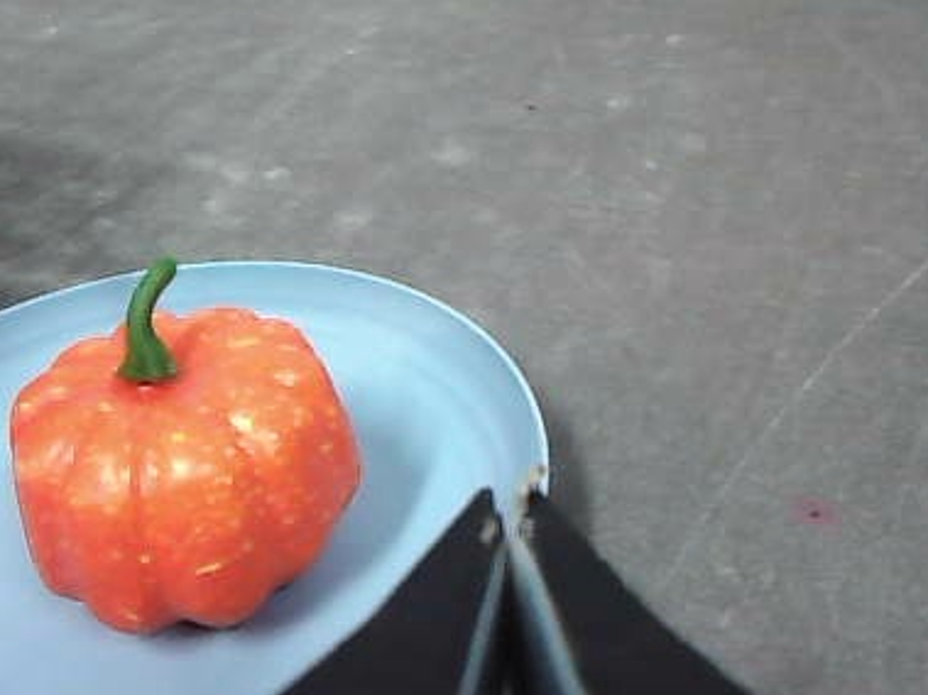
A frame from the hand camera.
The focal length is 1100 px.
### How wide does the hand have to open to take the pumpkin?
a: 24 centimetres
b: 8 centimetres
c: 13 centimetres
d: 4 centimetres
b: 8 centimetres

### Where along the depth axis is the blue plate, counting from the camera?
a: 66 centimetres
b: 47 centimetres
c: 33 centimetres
c: 33 centimetres

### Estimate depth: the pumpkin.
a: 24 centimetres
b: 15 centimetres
a: 24 centimetres

